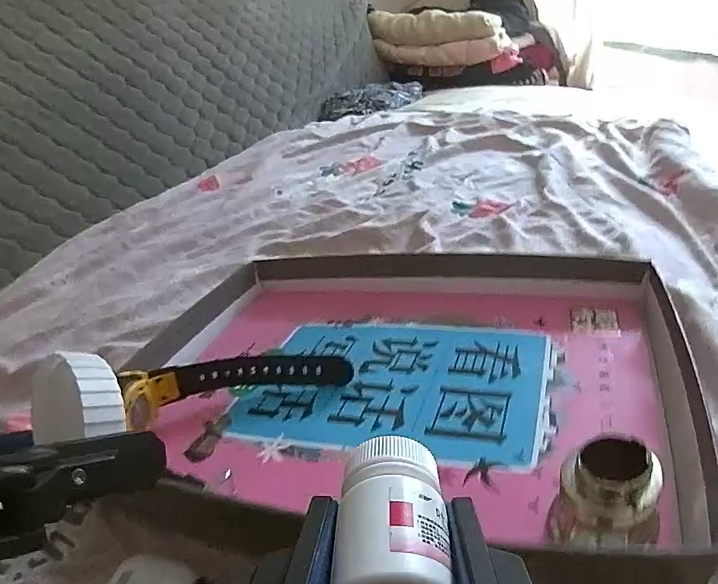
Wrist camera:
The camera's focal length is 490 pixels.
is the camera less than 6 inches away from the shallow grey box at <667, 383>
no
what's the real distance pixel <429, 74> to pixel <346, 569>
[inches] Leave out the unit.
78
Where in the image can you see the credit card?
no credit card in this image
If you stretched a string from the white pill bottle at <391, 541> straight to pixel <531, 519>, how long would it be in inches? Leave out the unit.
4
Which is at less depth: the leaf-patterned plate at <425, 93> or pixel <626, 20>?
leaf-patterned plate not found
